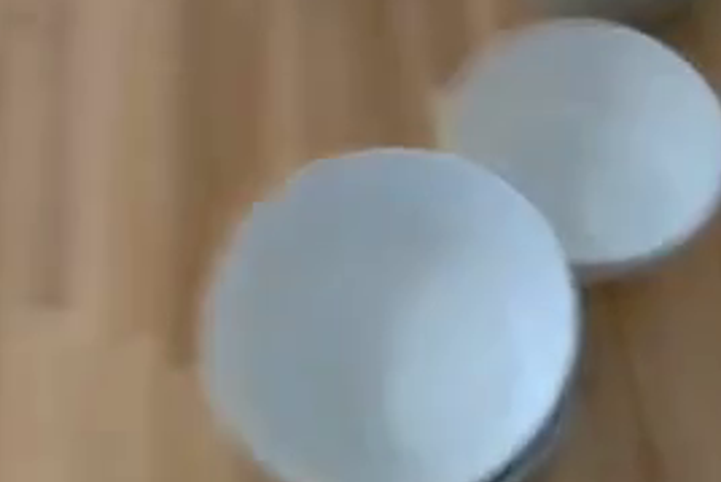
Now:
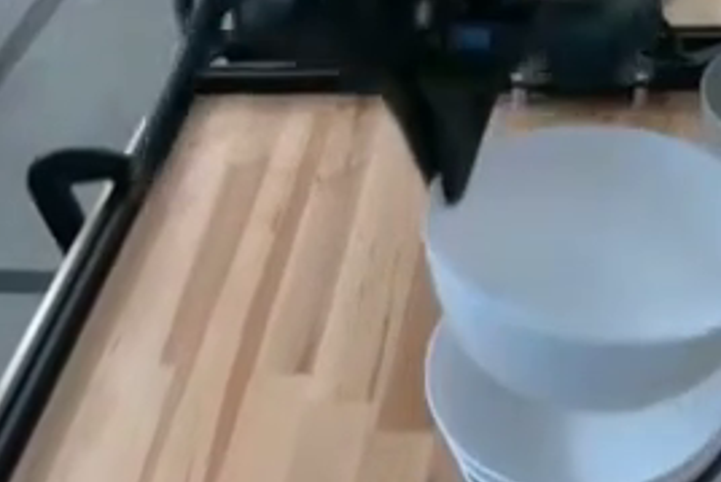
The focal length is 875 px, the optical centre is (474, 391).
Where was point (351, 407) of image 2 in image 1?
[129, 345]
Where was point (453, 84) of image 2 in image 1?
moved
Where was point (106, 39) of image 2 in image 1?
out of view
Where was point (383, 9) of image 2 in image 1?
moved
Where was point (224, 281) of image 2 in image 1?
out of view
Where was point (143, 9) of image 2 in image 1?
out of view
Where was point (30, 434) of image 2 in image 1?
out of view
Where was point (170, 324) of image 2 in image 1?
out of view
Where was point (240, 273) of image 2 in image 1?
out of view
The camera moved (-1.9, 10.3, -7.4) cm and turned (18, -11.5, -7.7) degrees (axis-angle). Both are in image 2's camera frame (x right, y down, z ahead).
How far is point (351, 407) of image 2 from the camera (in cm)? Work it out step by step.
Match in image 1: (129, 345)
Lens distortion: small
Corrected for the turn = (129, 345) rotated by (-18, 11.5, 7.7) degrees = (305, 586)
Shift in y = 586 - 407 = 179 px
Pixels from centre = 586 - 391 = 195 px
Depth = (focal length * move down - pixels from centre * move ahead) / shift = (875 * 10.3 - 195 * (-7.4)) / 179 = (9012.5 - (-1443)) / 179 = 10455.5 / 179 = 58.4 cm
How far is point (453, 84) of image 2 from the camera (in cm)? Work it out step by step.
Match in image 1: it moved, so can't triangulate
Depth by eye ≈ 36.1 cm
